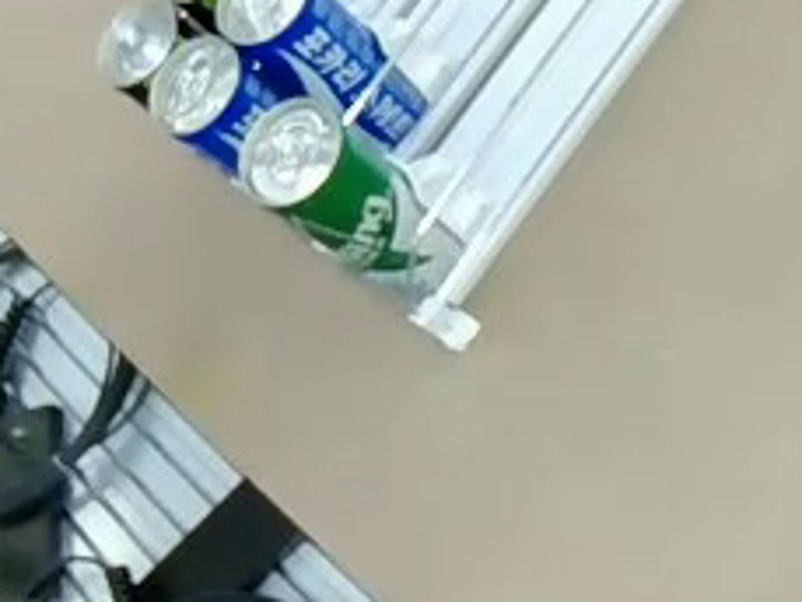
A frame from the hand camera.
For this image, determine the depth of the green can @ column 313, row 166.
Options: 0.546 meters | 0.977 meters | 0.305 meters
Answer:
0.546 meters
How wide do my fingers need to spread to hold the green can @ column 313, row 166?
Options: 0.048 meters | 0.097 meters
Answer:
0.048 meters
